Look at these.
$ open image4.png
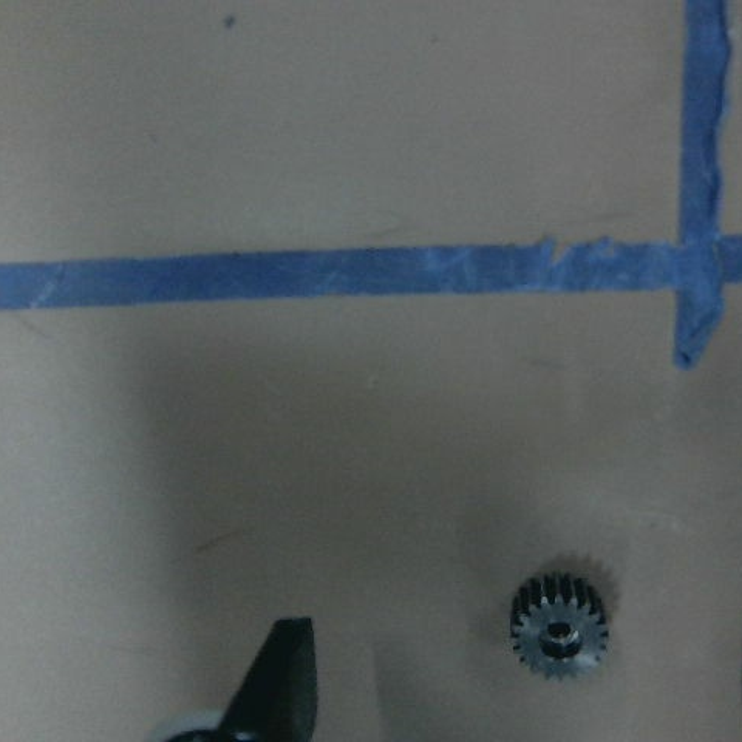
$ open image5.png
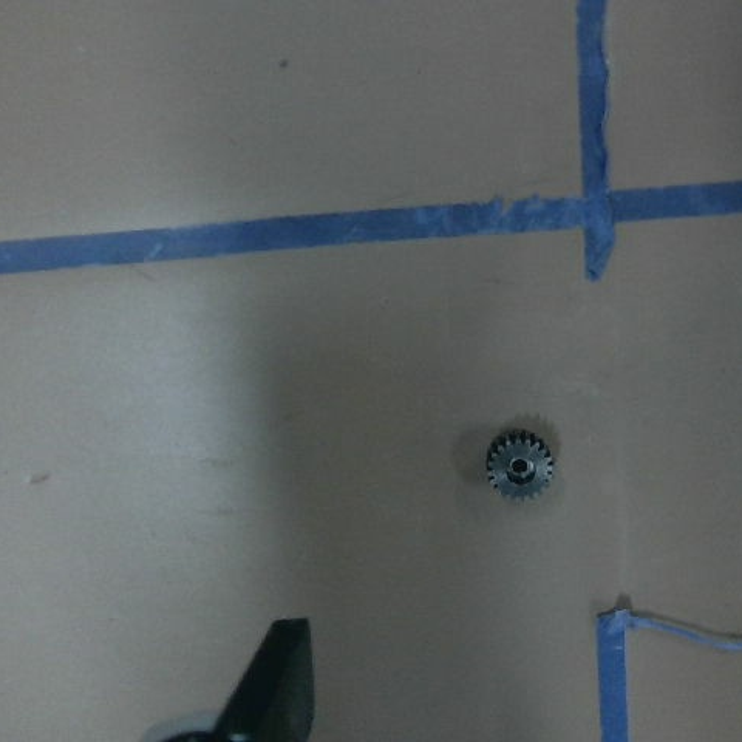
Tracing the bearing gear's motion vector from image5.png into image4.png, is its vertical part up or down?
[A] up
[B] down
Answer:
B
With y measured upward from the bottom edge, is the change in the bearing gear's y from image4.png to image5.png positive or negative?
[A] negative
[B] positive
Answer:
B
